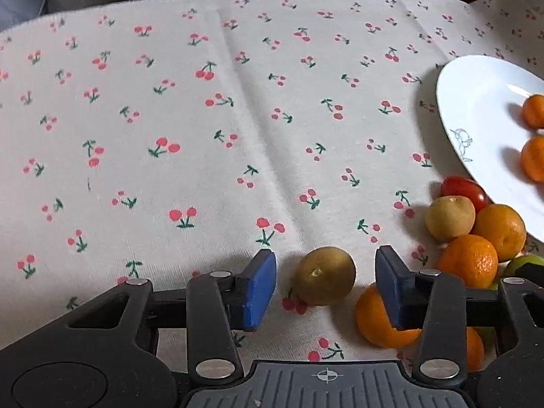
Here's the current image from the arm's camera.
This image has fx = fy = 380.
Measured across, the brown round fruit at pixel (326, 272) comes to 3 centimeters.
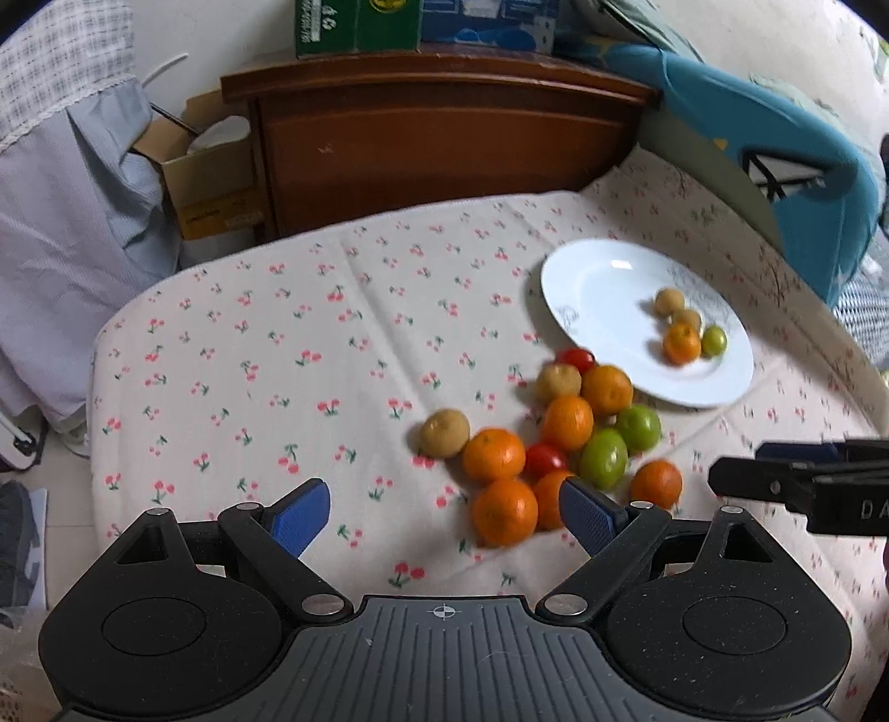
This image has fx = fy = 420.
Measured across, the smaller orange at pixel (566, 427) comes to 3 centimeters.
